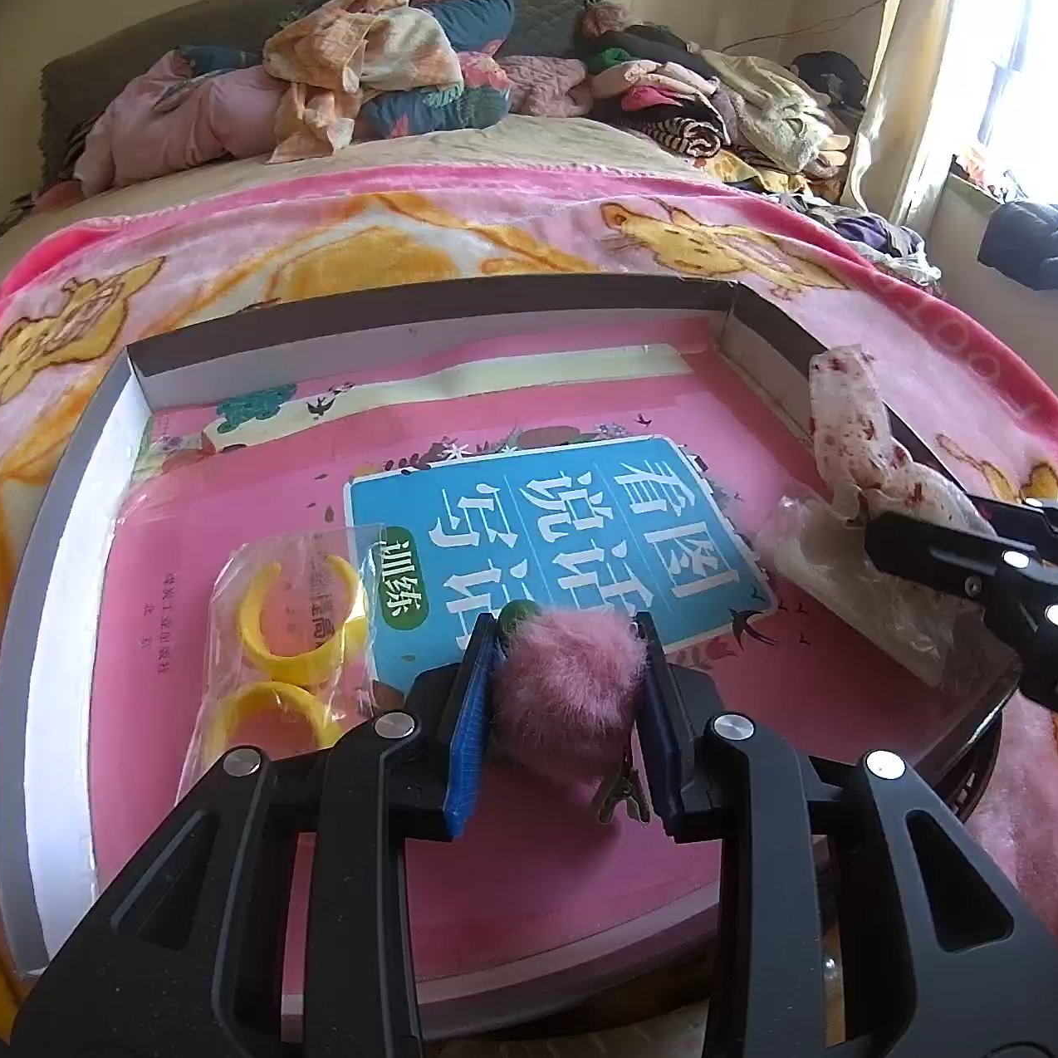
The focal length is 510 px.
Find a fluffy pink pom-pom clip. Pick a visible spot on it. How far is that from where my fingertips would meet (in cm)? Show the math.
Where the fingertips would meet: pixel (558, 640), depth: about 13.1 cm
Fluffy pink pom-pom clip: pixel (568, 677), depth: about 9.3 cm
Ahead = object depth - fingertip depth = 9.3 - 13.1 = -3.8 cm
Right of the fingertips: about 0.2 cm
Down from the fingertips: about -0.3 cm
Total distance = sqrt(ahead^2 + right^2 + down^2) = sqrt((-3.8)^2 + 0.2^2 + (-0.3)^2) = 3.8 cm
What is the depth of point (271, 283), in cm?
26.7
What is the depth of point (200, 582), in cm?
12.8
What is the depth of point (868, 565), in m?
0.131
